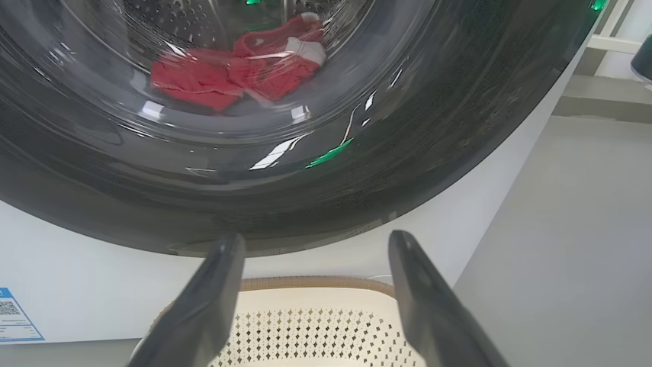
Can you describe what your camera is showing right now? I see the dark round door of a white laundry machine with red fabric inside, a cream perforated basket below it, and my two grey gripper fingers in front.
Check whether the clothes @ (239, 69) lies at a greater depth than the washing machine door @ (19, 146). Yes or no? Yes.
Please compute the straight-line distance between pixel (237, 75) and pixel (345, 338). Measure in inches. Roughly 13.8 inches.
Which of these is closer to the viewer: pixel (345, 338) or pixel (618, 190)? Pixel (345, 338).
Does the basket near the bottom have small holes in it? Yes, the cream basket is covered with small holes.
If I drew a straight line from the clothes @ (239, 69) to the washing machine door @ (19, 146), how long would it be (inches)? Roughly 7.3 inches.
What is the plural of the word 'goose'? The plural of 'goose' is 'geese'.
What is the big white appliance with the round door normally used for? It is normally used for doing laundry.
